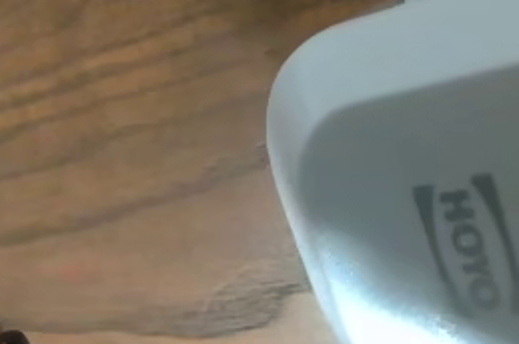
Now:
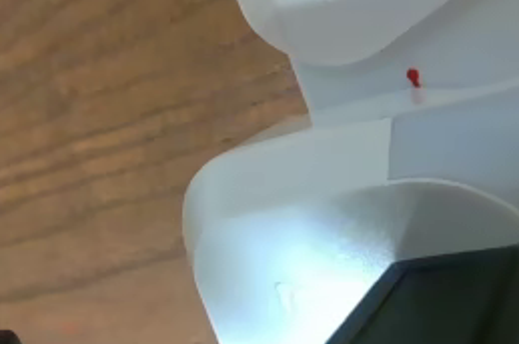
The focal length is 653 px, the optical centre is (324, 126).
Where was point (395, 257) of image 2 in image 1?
out of view
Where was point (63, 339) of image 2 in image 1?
[67, 286]
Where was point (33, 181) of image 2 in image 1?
[34, 105]
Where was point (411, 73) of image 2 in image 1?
out of view
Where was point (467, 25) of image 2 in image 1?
out of view
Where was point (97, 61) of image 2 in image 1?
out of view
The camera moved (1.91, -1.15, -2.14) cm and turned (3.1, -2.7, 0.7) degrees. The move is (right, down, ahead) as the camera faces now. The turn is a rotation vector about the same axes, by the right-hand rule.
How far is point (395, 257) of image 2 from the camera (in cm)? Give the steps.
Match in image 1: out of view, so can't triangulate
Depth by eye ≈ 8.0 cm
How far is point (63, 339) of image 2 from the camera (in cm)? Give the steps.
Match in image 1: (67, 286)
Lens distortion: small
With the camera's turn undone = (67, 286) rotated by (-3.1, 2.7, -0.7) degrees = (101, 324)
Shift in x = 101 - 63 = 38 px
Pixels from centre = 101 - 324 = -223 px
Depth = (focal length × move right - pixels from centre × move ahead) / shift = (653 × 1.91 - (-223) × (-2.14)) / 38 = (1247.23 - 477.22) / 38 = 770.01 / 38 = 20.3 cm
